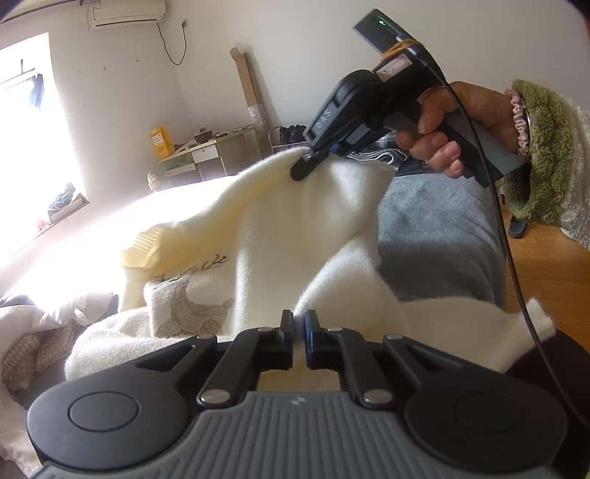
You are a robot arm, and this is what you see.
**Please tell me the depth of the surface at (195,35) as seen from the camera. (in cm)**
Roughly 178.1 centimeters.

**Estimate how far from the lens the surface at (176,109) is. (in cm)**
220.8 centimeters from the camera.

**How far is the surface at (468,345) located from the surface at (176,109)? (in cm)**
280.4 centimeters or so.

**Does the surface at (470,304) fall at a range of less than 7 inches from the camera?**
no

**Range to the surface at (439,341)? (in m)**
Looks like 0.213 meters.

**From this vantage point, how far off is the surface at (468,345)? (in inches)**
It's roughly 7.9 inches from the lens.

